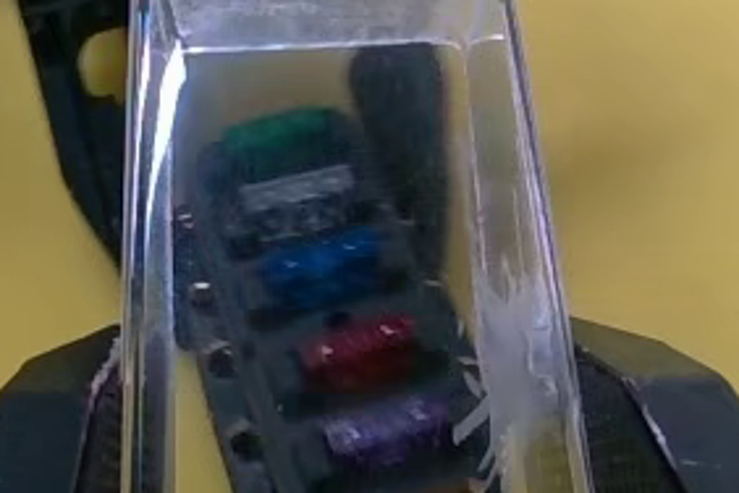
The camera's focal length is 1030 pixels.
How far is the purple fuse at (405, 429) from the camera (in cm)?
16.0
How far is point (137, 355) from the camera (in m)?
0.091
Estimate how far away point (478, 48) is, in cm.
11.6
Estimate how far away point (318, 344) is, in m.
0.160
